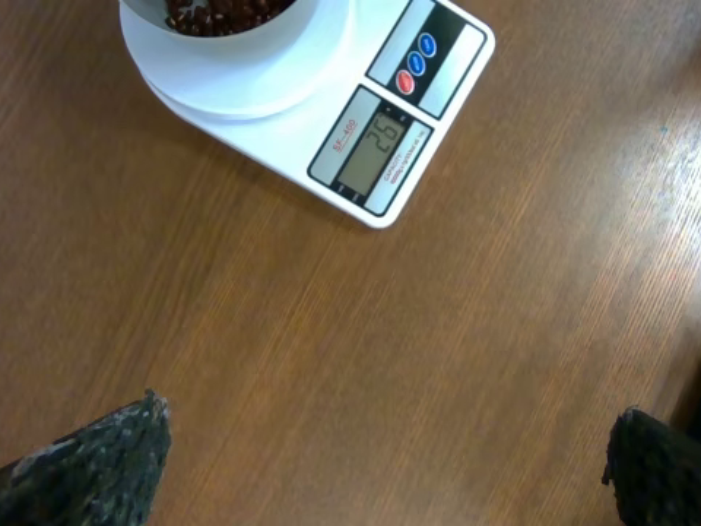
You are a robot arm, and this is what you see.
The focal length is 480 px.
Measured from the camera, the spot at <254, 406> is 12.1 inches away.
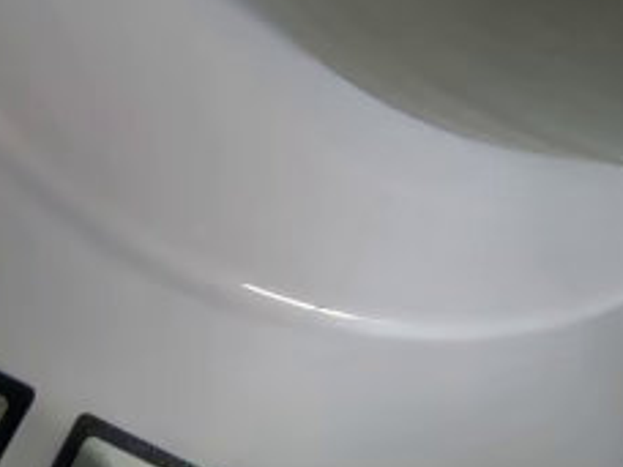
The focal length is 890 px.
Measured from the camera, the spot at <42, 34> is 3.5 inches away.
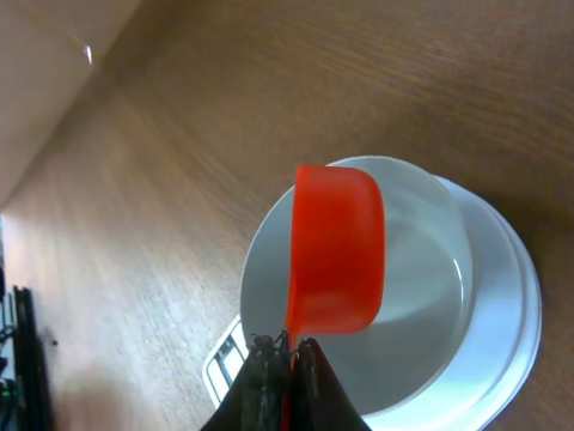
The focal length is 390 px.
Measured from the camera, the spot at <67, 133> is 30.2 inches away.
